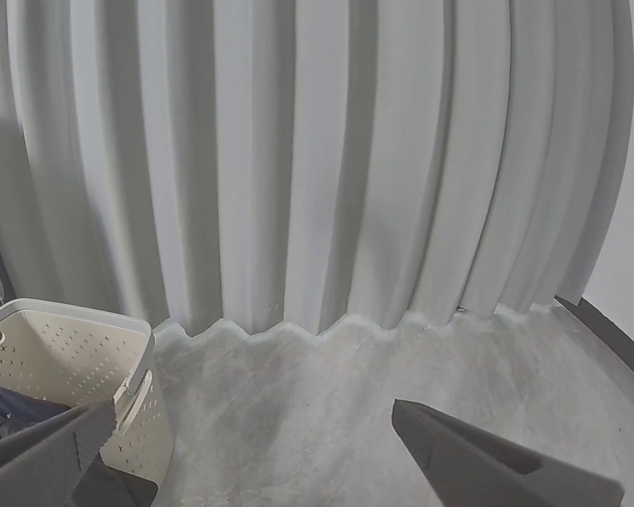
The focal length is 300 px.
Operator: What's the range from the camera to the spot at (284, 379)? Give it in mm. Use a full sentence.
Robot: The estimated depth of the spot at (284, 379) from the camera is 803 millimeters.
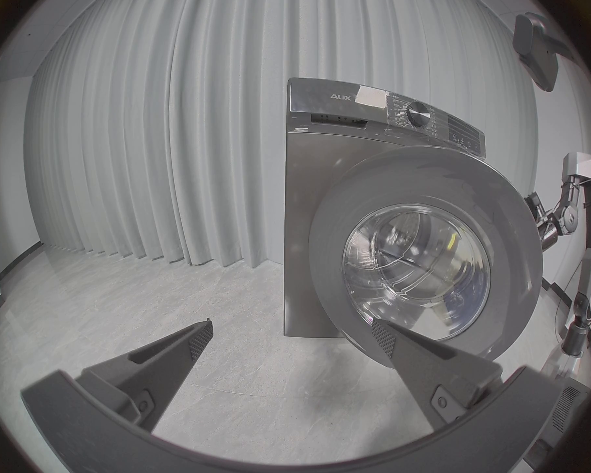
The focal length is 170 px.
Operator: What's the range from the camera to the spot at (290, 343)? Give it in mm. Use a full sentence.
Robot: The estimated depth of the spot at (290, 343) from the camera is 617 millimeters.
